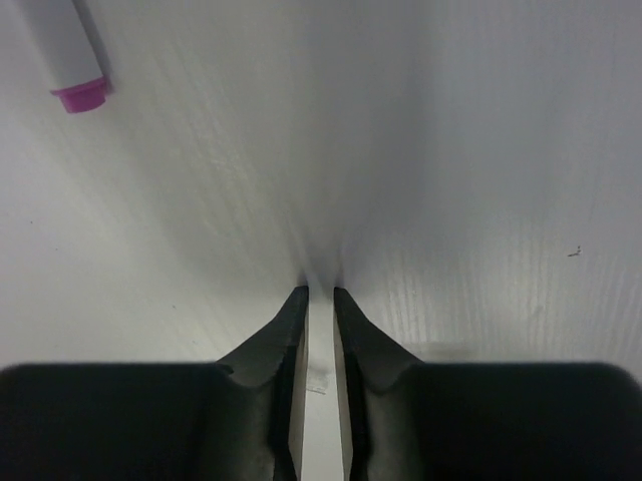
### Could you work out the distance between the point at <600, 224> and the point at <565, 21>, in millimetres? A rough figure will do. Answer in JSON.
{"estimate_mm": 71}

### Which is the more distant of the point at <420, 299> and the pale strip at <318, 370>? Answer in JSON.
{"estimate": "pale strip at <318, 370>"}

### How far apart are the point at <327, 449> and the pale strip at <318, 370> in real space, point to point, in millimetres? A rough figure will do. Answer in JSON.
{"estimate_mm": 79}

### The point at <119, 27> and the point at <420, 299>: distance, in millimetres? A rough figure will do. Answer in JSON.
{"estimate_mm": 129}

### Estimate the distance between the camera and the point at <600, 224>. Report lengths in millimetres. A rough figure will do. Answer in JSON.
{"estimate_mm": 134}

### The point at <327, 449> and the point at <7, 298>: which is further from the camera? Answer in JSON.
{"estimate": "point at <327, 449>"}

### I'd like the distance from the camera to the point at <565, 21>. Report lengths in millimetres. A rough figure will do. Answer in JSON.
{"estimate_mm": 96}

